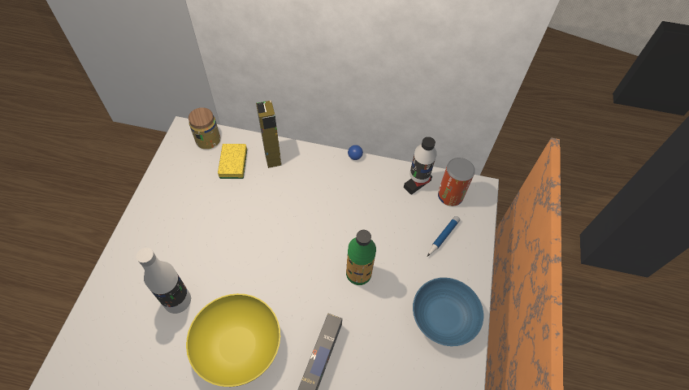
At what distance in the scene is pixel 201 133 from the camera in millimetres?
1257

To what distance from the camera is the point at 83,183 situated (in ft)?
7.715

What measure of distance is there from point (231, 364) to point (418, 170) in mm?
600

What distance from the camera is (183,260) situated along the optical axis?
114.7 cm

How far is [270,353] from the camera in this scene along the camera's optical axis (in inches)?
40.02

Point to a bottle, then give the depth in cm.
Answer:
(423, 160), 115.3 cm

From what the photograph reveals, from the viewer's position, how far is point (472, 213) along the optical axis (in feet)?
4.059

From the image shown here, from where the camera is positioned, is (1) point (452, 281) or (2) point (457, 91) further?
(2) point (457, 91)

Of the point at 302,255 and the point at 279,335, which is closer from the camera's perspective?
the point at 279,335

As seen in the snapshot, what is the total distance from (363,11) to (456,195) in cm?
50.7

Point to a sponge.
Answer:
(232, 161)

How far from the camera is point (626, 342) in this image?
2019 mm

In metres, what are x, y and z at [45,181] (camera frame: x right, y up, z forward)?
(-1.411, 0.063, 2.350)

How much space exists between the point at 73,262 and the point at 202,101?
0.891m

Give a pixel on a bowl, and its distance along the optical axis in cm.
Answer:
(233, 340), 104.9 cm

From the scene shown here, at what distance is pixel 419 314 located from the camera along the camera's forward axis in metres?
1.078

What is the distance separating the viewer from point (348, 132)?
5.358 feet

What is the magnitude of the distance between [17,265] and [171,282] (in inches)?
61.70

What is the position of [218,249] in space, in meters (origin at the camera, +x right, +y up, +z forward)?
(-0.294, -0.128, 1.164)

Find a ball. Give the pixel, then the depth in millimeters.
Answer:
(355, 152), 1283 millimeters

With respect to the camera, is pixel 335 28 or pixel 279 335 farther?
pixel 335 28
